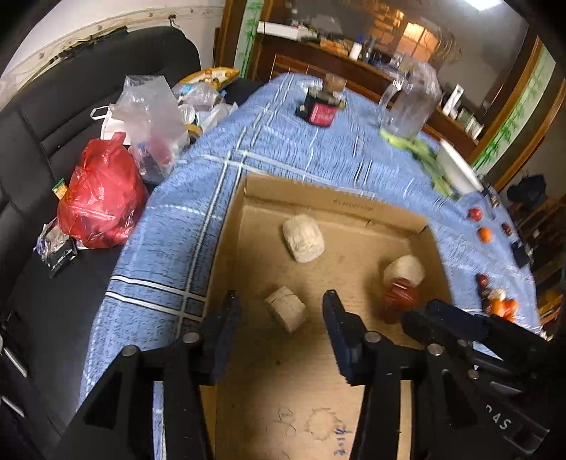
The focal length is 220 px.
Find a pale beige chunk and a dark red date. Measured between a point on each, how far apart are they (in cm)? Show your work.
Pale beige chunk: at (286, 309), depth ≈ 13.0 cm
Dark red date: at (398, 299), depth ≈ 13.9 cm
Difference in the image plane ≈ 8.4 cm
Depth difference = 13.9 - 13.0 = 0.9 cm
Straight-line distance = sqrt(difference in the image plane^2 + depth difference^2) = sqrt(8.4^2 + 0.9^2) = 8.4 cm
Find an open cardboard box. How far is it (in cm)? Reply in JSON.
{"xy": [339, 201], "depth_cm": 19.2}
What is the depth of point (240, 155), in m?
0.22
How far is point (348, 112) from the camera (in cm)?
39.8
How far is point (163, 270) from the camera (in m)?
0.14
